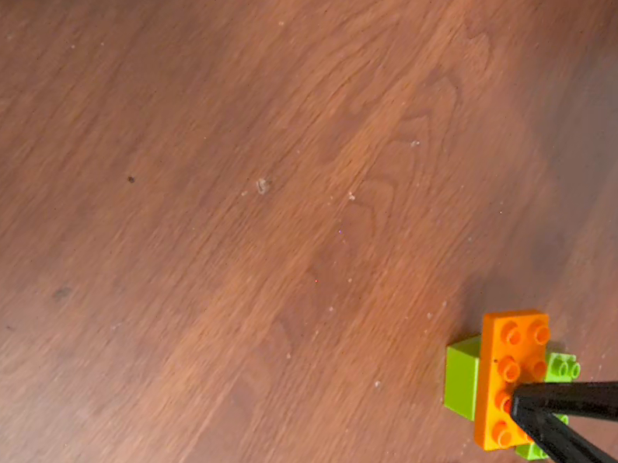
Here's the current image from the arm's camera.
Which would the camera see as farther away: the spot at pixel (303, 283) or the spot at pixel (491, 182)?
spot at pixel (491, 182)

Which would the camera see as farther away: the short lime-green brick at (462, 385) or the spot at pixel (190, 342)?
short lime-green brick at (462, 385)

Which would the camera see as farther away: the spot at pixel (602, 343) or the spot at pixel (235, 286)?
spot at pixel (602, 343)

